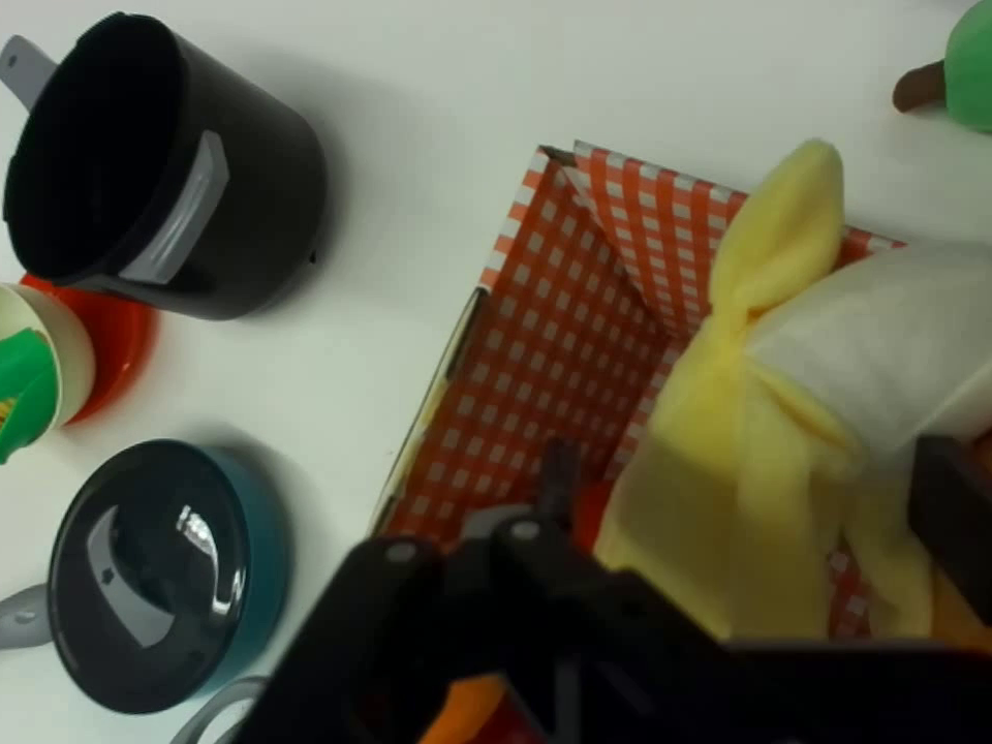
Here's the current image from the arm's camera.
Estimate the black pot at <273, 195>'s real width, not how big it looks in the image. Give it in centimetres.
13.3 centimetres
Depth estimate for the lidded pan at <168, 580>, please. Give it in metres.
0.318 metres
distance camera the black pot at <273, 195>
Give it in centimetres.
31.2 centimetres
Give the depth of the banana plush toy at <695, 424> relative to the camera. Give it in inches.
6.8 inches
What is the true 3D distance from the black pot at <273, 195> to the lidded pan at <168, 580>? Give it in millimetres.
166 millimetres
